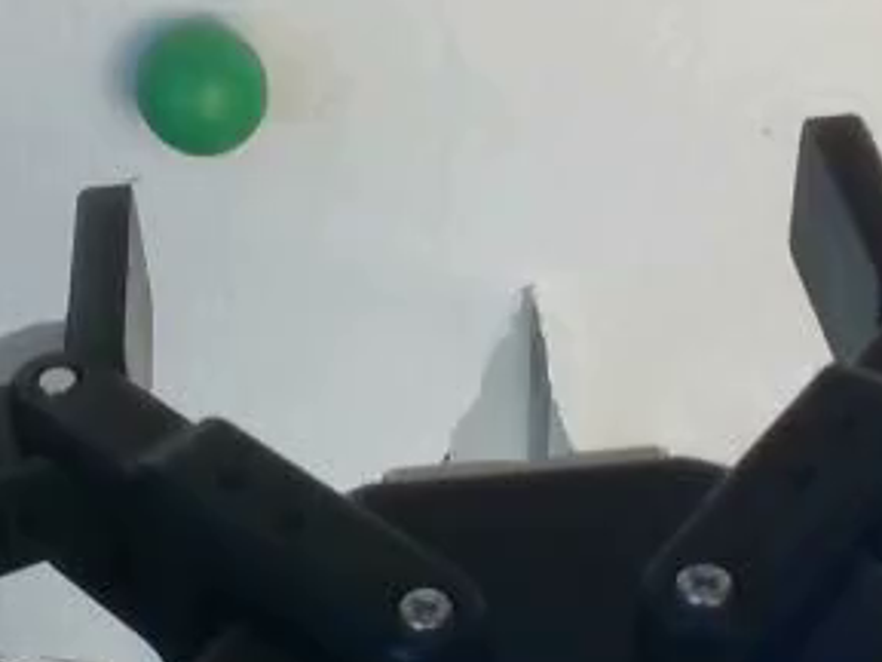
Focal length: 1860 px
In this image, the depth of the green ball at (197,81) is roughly 0.592 meters.
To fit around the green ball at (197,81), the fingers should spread 0.042 meters.
